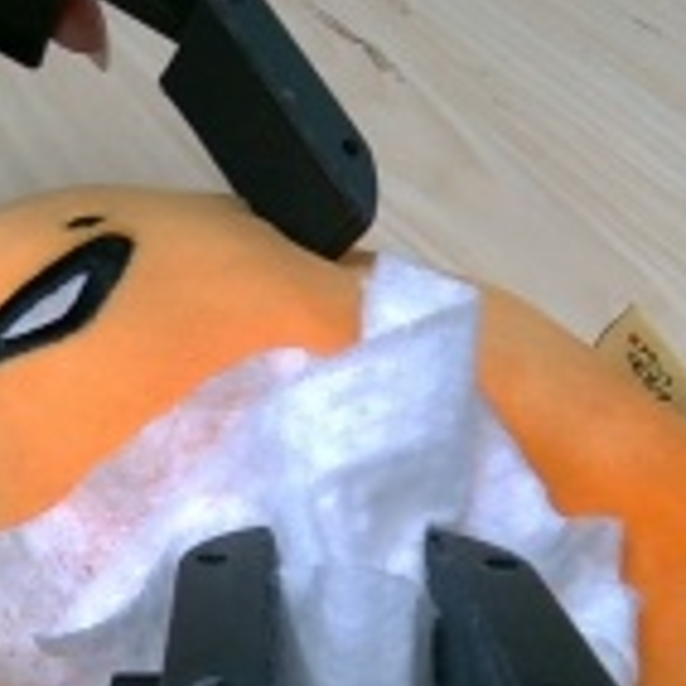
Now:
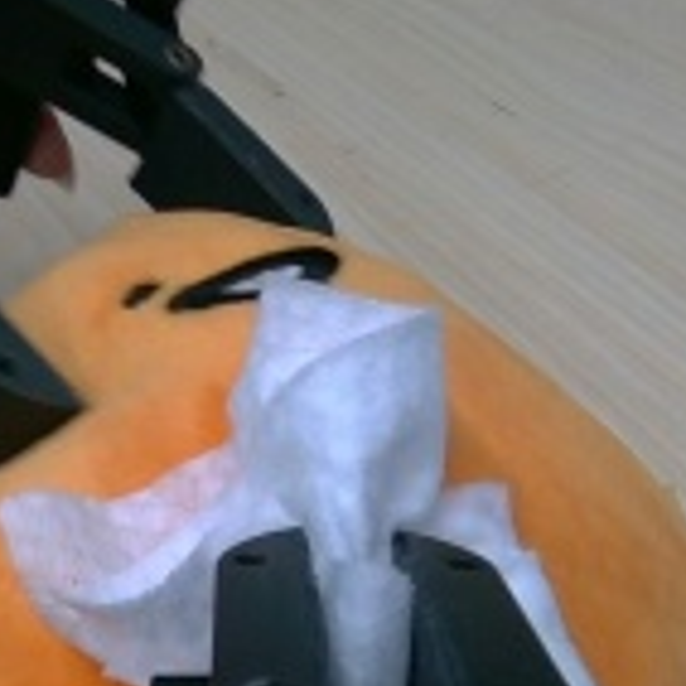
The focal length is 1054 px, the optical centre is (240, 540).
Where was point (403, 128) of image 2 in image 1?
[538, 47]
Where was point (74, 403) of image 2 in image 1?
moved
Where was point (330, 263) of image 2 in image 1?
moved
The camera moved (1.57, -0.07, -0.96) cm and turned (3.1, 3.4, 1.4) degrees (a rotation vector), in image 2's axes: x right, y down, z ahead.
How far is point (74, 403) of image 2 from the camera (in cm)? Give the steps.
Same point in image 1: it moved, so can't triangulate
Depth by eye ≈ 14.0 cm
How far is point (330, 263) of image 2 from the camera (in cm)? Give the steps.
Same point in image 1: it moved, so can't triangulate
Depth by eye ≈ 15.4 cm
